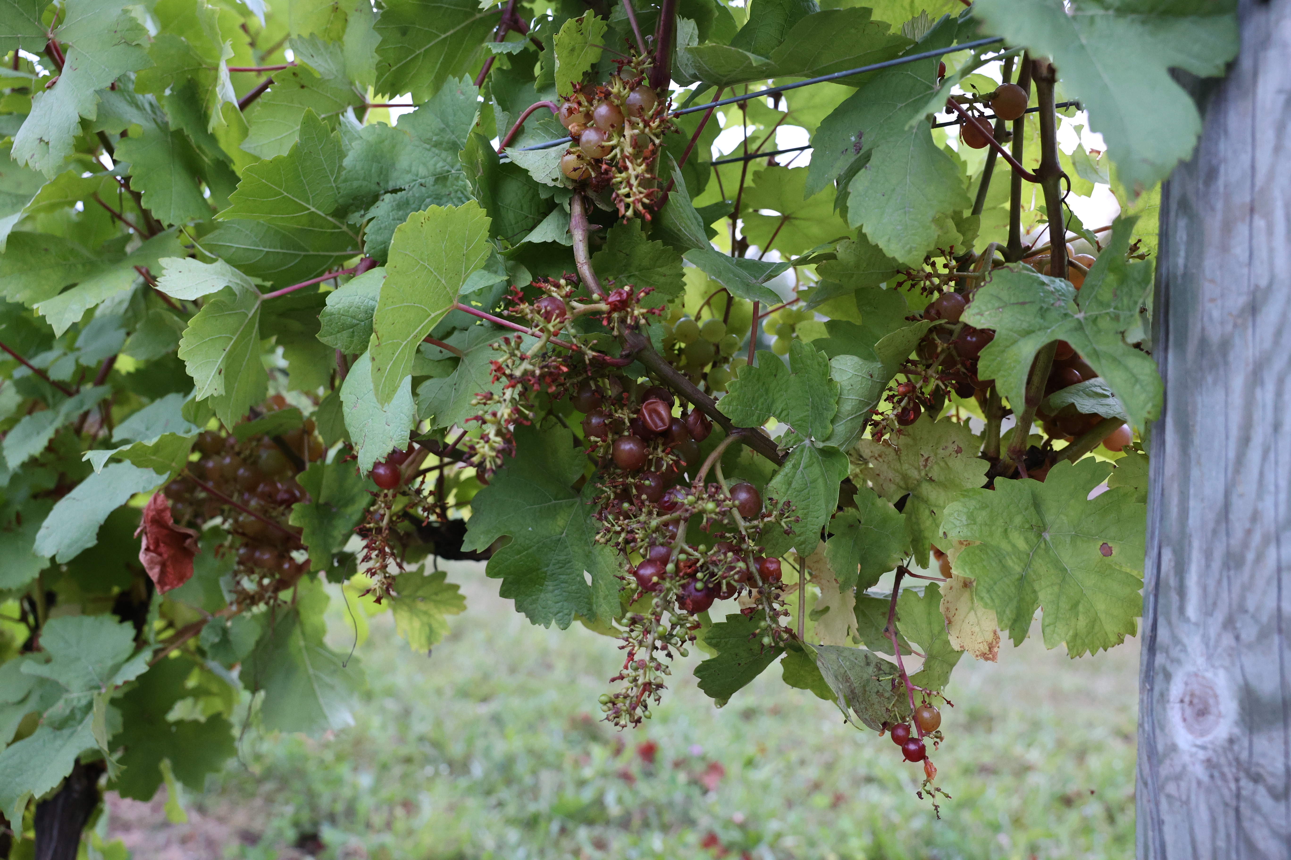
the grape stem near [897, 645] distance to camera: 75.7 cm
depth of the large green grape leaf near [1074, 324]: 61.5 cm
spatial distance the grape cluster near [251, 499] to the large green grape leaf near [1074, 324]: 74.2 cm
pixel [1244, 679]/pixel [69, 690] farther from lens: pixel [69, 690]
